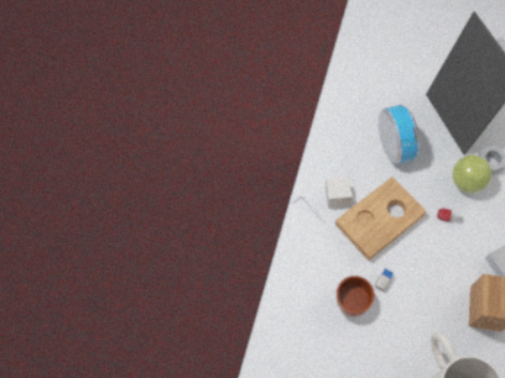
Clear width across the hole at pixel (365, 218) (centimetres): 2.6
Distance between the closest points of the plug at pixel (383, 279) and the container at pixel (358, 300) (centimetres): 1.1
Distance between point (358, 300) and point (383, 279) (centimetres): 4.5
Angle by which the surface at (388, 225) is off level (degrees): 0
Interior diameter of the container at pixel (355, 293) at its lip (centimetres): 4.6
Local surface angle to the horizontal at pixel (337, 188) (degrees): 0
